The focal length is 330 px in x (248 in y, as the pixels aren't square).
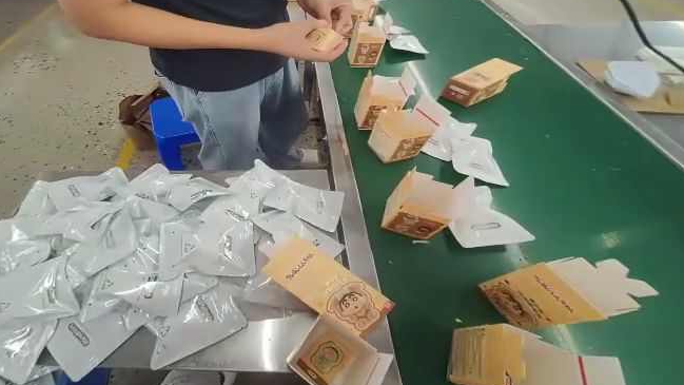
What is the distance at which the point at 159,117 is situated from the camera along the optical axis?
1103 mm

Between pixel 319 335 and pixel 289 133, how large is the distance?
0.850m

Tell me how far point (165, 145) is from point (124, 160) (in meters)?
0.647

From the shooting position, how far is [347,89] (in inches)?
39.49

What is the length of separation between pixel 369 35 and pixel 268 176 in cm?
57.3

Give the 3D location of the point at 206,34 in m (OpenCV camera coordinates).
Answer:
(-0.199, -0.318, 0.429)

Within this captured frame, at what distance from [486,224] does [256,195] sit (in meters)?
0.379

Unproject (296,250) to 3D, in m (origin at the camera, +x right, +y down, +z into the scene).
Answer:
(-0.058, 0.093, 0.445)

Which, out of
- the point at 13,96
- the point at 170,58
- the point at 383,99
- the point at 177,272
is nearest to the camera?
the point at 177,272

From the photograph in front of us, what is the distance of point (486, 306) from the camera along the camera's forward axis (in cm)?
64.2

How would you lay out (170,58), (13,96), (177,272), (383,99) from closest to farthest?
(177,272) < (170,58) < (383,99) < (13,96)

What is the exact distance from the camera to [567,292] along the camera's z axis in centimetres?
46.9

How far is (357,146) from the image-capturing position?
0.776 meters

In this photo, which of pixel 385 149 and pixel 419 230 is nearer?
pixel 419 230

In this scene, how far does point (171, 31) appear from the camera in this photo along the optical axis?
1.326 ft

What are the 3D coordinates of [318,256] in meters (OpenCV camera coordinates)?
(-0.033, 0.104, 0.461)

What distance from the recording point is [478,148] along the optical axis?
762 mm

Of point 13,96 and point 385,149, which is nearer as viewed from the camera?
point 385,149

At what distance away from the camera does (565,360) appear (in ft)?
1.518

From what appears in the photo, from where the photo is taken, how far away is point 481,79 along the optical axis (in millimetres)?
825

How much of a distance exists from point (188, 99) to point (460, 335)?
2.229 feet

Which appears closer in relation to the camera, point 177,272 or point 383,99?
point 177,272

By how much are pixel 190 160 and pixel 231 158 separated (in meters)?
0.799
